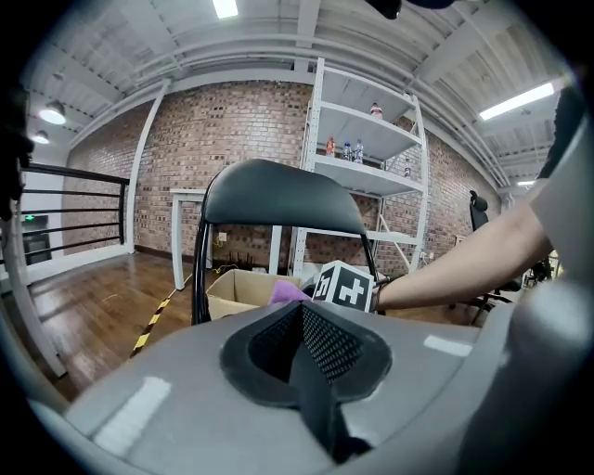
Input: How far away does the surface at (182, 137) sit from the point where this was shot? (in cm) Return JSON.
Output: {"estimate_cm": 121.4}
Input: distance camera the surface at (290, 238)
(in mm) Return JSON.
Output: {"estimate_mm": 1456}
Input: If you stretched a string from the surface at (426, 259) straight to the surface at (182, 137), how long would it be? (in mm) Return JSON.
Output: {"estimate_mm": 3752}
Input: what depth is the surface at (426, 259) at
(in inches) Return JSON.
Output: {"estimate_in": 66.0}
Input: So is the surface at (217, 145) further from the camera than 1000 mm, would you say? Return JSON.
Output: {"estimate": true}
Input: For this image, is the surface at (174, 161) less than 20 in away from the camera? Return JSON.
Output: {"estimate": false}
